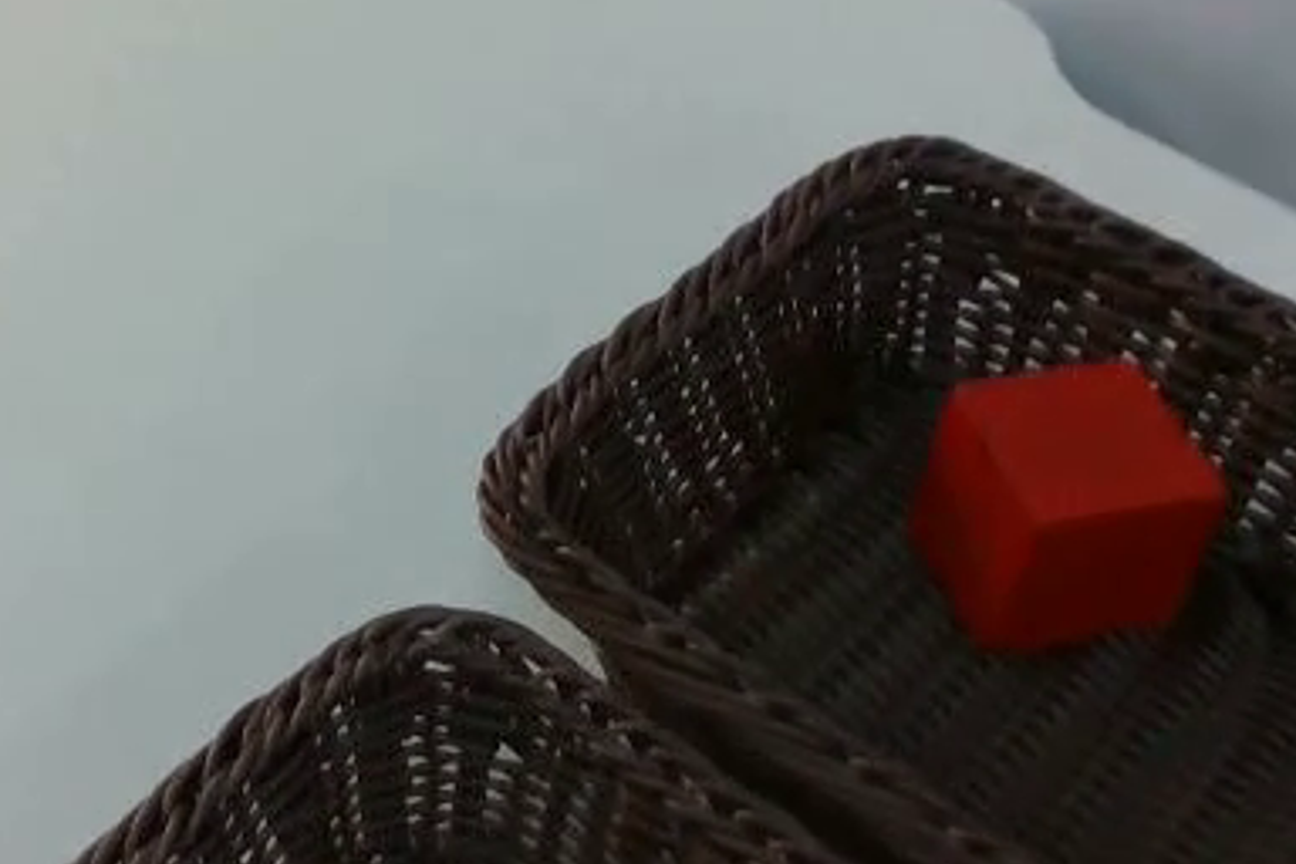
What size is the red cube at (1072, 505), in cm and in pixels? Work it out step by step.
Actual size ≈ 7.6 cm
Opposite edges: (911, 528), (1222, 484)
Size in pixels = √((1222 - 911)² + (528 - 484)²) = 314 px
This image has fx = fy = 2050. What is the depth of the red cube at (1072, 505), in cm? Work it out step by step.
Distance from the camera = focal length × actual size / size in pixels = 2050 × 7.6 / 314 = 49.6 cm
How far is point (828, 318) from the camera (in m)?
0.56
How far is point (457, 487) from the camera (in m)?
0.58
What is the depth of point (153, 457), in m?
0.60
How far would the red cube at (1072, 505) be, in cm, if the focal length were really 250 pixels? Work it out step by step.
Distance from the camera = focal length × actual size / size in pixels = 250 × 7.6 / 314 = 6.1 cm
